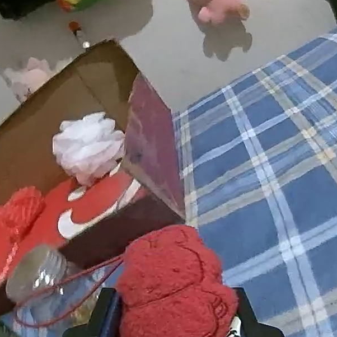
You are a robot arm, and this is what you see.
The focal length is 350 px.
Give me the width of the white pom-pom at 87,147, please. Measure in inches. 3.6 inches.
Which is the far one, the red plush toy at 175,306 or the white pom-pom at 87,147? The white pom-pom.
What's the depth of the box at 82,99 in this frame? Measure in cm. 46.3 centimetres.
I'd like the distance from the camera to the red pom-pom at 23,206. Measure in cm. 46.0 centimetres.
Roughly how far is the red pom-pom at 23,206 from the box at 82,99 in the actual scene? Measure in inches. 6.8 inches.
